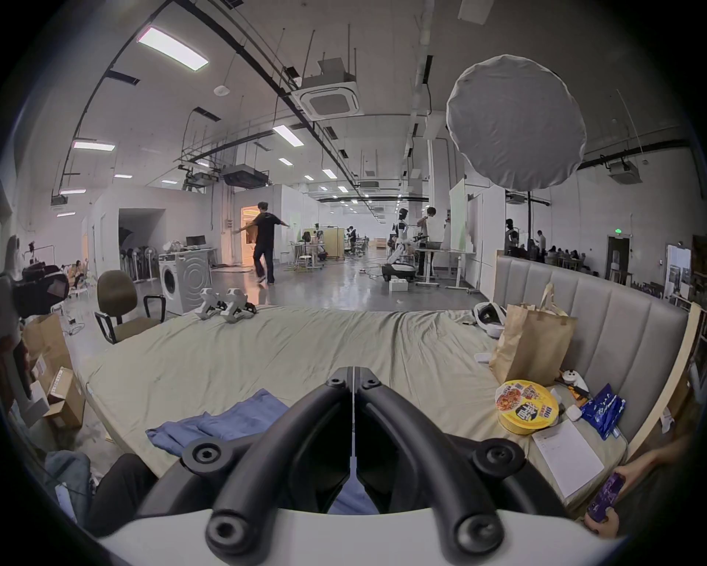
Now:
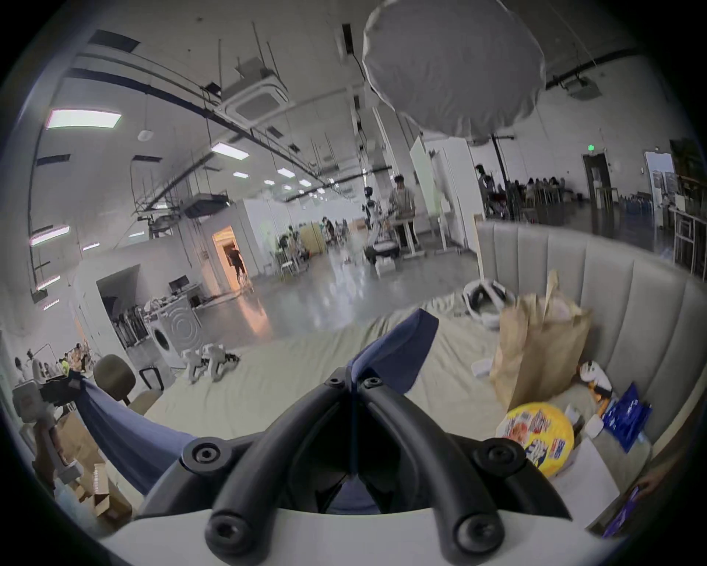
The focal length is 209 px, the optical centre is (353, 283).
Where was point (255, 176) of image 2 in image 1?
[298, 167]
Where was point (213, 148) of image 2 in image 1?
[275, 127]
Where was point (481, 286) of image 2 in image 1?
[490, 305]
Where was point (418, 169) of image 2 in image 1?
[453, 208]
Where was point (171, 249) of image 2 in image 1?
[199, 207]
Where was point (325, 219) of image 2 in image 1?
[351, 228]
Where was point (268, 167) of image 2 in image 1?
[315, 163]
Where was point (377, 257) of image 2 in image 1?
[392, 276]
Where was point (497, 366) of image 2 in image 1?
[499, 347]
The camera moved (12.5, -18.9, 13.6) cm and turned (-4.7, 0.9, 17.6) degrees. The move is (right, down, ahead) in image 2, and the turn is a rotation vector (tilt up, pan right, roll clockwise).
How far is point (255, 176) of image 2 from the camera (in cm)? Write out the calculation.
In image 1: (298, 167)
Lens distortion: too large to triangulate
Depth by eye ≈ 646.5 cm
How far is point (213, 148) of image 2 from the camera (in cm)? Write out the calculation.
In image 1: (275, 127)
Lens distortion: too large to triangulate
Depth by eye ≈ 304.8 cm
